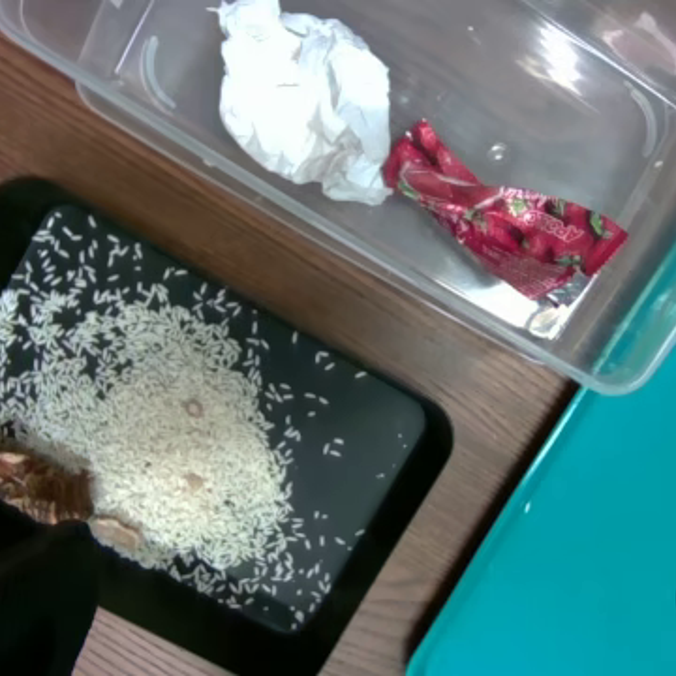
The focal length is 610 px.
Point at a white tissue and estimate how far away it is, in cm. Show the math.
Location: (305, 94)
Edges: (220, 104), (387, 100)
Apparent span = √((387 - 220)² + (104 - 100)²) = 167 px
True span ≈ 8.4 cm
Distance = focal length × true span / apparent span = 610 × 8.4 / 167 = 30.7 cm
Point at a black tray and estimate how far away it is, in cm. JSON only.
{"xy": [367, 487], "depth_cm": 36.5}
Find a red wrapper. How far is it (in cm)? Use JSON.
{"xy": [537, 237], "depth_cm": 30.8}
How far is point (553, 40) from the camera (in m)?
0.346
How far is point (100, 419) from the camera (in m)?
0.349
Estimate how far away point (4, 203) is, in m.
0.333
